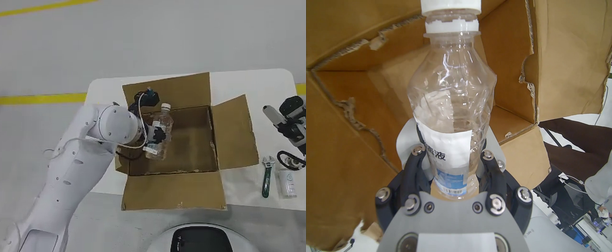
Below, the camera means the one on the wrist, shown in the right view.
1. Checking: how far is the spot at pixel x=482, y=22 from my camera right now?
250 millimeters
2. Please report the distance between the lens and the spot at pixel x=349, y=52.
133 millimeters
3. Does the spot at pixel x=381, y=64 sit beyond the 200 millimeters mark from the camera?
yep
4. Can you estimate how far the spot at pixel x=381, y=64 is from the white cap located at x=450, y=4?
273 millimeters
5. Which is closest to the camera between the white cap located at x=450, y=4 and the spot at pixel x=379, y=53?
the white cap located at x=450, y=4
6. Work out how far the spot at pixel x=428, y=44 is from the camera's viewpoint.
258 millimeters
